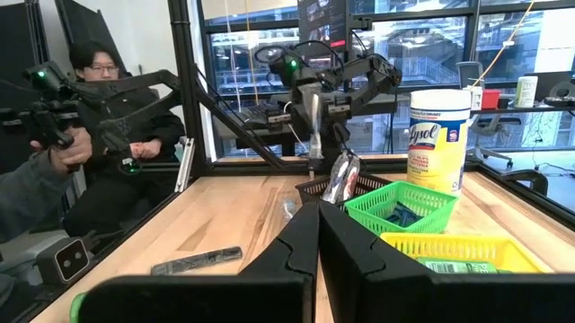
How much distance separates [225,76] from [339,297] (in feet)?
12.353

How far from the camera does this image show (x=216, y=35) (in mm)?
3468

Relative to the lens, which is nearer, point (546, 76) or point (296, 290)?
point (296, 290)

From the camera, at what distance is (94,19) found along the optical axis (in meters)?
2.647

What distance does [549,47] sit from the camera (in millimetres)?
3265

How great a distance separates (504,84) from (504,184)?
11.776ft

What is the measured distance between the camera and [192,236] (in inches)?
19.89

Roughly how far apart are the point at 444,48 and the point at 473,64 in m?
0.597

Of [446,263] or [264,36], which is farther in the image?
[264,36]

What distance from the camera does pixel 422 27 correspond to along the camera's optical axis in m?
3.348

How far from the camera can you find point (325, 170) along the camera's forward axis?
2.493ft

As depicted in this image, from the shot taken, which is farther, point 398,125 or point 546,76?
point 398,125

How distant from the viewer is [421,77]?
3.483 meters

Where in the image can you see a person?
(107, 107)

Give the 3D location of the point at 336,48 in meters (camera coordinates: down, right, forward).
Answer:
(-0.475, 0.179, 1.214)

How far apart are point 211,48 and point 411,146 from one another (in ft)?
11.268

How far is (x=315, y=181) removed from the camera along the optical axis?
1.892 ft

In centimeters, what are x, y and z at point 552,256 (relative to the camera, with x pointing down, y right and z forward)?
(13.3, 36.2, 40.4)
